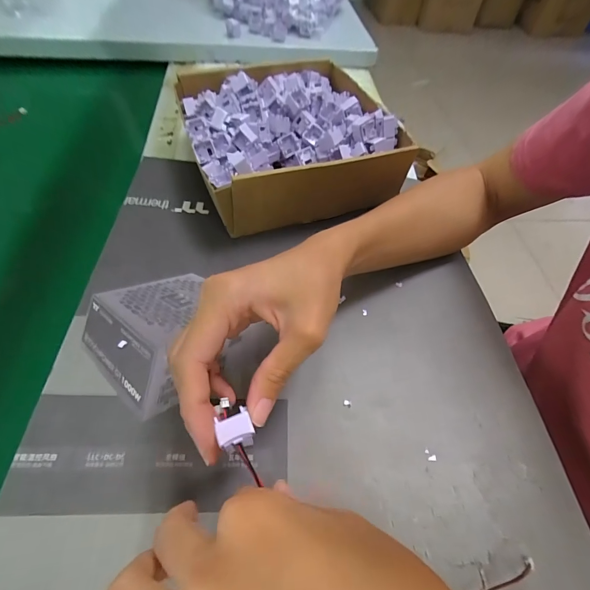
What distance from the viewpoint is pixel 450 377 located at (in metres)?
0.268

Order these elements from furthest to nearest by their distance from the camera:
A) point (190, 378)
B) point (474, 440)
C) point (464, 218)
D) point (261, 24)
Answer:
1. point (261, 24)
2. point (464, 218)
3. point (474, 440)
4. point (190, 378)

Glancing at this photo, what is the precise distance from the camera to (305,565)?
99 millimetres

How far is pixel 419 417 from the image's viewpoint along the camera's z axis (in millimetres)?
246

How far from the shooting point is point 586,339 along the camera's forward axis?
25.6cm

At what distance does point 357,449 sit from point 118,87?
26.39 inches

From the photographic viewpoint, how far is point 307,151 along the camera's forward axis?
368mm

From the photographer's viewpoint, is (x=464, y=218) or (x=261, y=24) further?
(x=261, y=24)

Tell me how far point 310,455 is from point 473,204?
27.3cm

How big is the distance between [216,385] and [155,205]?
0.741 ft

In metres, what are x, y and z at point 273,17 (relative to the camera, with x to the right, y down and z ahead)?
(-0.036, -0.470, 0.590)

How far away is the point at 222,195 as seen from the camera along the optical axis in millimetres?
293

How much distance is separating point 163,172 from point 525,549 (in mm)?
466

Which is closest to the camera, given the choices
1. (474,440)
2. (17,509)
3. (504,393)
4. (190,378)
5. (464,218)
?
(190,378)

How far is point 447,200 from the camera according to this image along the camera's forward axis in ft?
1.018

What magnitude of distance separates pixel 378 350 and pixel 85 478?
220 mm

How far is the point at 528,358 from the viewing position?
398 mm

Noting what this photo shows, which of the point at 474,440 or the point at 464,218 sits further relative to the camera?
the point at 464,218

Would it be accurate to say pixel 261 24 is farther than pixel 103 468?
Yes

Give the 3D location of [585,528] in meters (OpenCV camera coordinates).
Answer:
(0.191, 0.154, 0.212)

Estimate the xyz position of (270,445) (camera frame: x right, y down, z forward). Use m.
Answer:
(-0.017, 0.103, 0.226)

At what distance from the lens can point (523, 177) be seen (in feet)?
0.997

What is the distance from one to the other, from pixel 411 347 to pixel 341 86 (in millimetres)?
346
